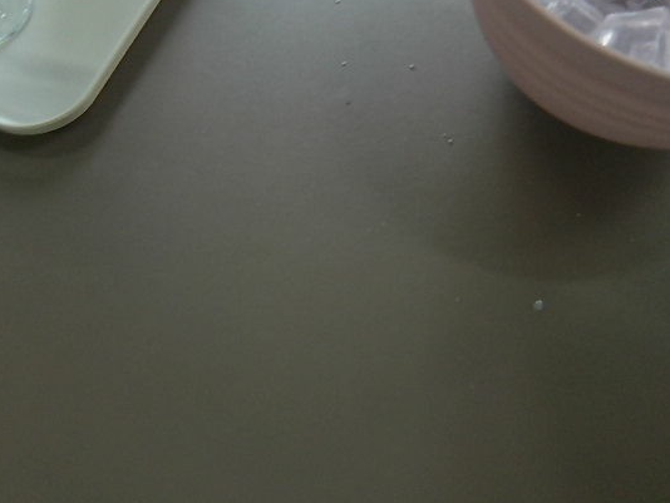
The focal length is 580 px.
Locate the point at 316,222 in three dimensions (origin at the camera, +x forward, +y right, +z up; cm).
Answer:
(28.0, -0.9, 1.4)

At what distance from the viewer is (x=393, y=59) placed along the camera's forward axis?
33.2 centimetres

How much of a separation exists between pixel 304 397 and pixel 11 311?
138 mm

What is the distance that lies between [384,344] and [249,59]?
182mm

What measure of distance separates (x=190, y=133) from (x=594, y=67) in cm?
19.5

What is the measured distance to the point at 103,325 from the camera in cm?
26.0

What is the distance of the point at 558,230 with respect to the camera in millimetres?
281

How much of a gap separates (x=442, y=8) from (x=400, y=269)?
17.9 cm

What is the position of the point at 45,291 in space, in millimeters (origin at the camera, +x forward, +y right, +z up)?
(268, -132, -18)

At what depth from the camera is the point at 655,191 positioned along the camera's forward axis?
29.1 cm

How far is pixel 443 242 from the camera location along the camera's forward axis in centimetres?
27.6

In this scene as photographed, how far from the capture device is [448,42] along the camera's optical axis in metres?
0.338

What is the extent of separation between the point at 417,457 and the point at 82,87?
0.829 ft

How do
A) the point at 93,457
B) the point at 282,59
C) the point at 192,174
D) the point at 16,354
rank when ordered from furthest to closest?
the point at 282,59 > the point at 192,174 > the point at 16,354 > the point at 93,457

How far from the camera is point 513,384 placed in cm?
24.9

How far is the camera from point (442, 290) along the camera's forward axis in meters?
0.266

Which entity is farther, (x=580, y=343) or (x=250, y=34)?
(x=250, y=34)

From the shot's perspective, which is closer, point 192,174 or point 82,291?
point 82,291

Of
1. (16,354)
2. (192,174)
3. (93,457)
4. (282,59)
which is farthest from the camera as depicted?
(282,59)

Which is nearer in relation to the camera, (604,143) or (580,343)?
(580,343)

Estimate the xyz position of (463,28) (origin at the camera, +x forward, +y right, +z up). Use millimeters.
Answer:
(343, 76, 133)

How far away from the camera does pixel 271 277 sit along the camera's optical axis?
0.268m
